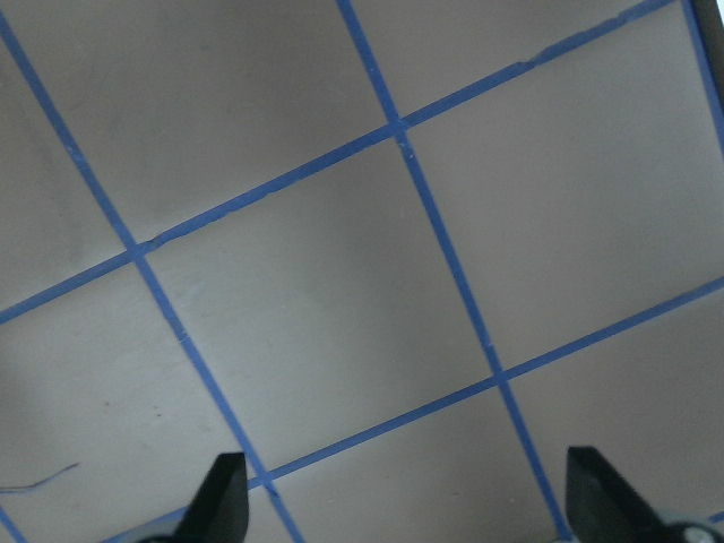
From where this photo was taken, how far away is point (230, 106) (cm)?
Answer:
About 41.0 cm.
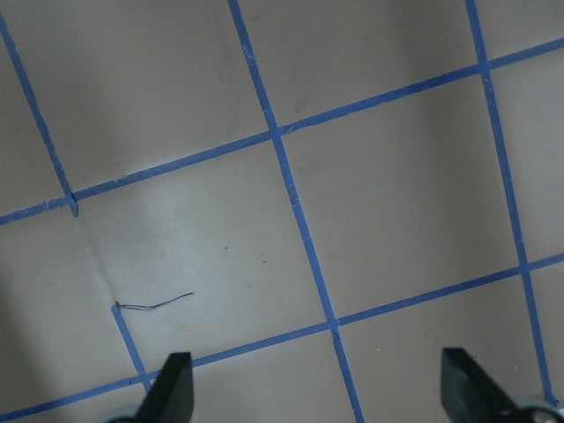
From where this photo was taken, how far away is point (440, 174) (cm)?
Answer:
About 46.6 cm.
